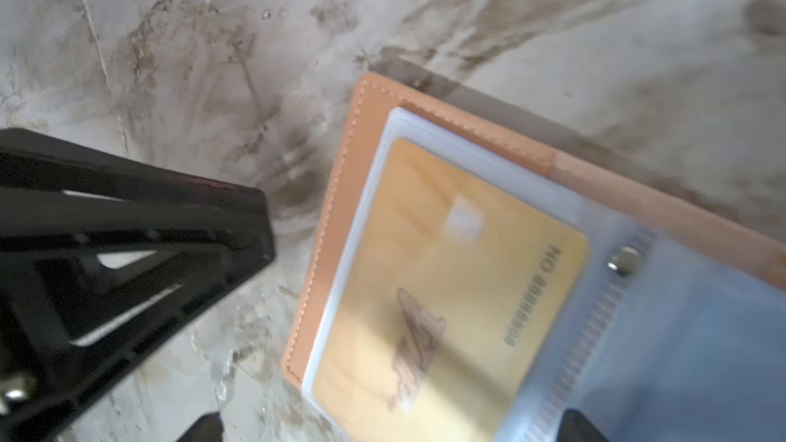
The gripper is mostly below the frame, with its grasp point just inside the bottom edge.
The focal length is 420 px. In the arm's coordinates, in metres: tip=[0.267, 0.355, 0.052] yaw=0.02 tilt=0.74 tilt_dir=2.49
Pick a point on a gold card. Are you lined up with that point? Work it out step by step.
Gold card: at (467, 265)
Going straight down, the gripper lands at: (434, 395)
Error right in the picture: about 0.010 m
Error up in the picture: about 0.034 m
Picture right, in the arm's axes = (cos(yaw), sin(yaw)) = (cos(0.02), sin(0.02)) = (1.000, 0.020)
Picture up, in the arm's axes = (-sin(yaw), cos(yaw)) = (-0.020, 1.000)
Move = error right * picture right + error up * picture up = 0.010 * (1.000, 0.020) + 0.034 * (-0.020, 1.000) = (0.009, 0.034) m
Target = tip + move = (0.267, 0.355) + (0.009, 0.034) = (0.276, 0.389) m
Length of the move = sqrt(0.009^2 + 0.034^2) = 0.035 m
Lined up (within 0.02 m)? 0.035 >= 0.02, so no
